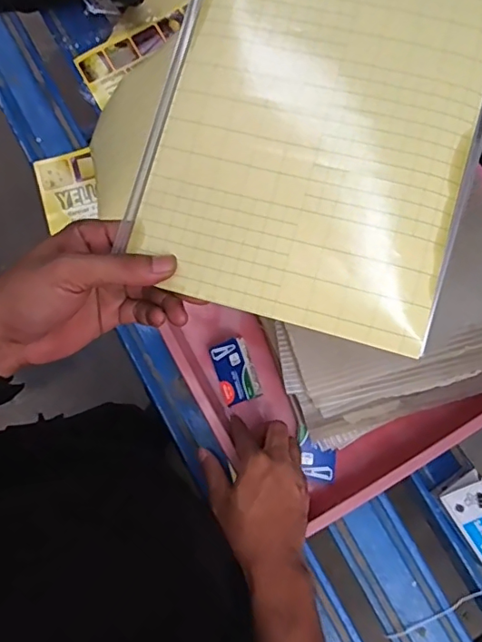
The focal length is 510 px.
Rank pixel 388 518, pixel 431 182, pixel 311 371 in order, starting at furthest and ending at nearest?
pixel 388 518 > pixel 311 371 > pixel 431 182

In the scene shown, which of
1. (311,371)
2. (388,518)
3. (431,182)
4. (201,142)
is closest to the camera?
(431,182)

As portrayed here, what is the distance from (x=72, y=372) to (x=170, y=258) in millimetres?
1206

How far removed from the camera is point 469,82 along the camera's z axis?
30.5 cm

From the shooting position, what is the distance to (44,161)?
625 mm

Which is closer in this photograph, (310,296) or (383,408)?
(310,296)

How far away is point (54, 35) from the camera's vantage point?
65.5 cm

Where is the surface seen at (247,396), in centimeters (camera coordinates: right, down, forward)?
(0.7, 8.0, 54.3)

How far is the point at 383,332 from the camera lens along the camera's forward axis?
30.3 cm

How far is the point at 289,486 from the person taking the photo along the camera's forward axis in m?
0.474

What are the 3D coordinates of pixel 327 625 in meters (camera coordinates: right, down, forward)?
(0.089, 0.311, 0.530)

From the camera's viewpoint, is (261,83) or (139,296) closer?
(261,83)

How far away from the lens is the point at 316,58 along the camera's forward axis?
1.044 feet

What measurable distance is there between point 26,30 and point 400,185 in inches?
23.43

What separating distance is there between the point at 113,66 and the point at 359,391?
1.662ft

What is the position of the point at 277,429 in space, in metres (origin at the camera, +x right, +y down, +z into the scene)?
(0.037, 0.110, 0.517)

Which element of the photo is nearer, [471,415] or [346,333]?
[346,333]

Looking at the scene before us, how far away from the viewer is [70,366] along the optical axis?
4.718 feet

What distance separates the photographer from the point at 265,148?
1.054ft

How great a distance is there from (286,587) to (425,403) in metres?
0.222

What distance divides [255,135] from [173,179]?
0.061 meters

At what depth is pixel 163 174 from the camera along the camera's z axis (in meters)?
0.335

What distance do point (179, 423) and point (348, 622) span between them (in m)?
0.271
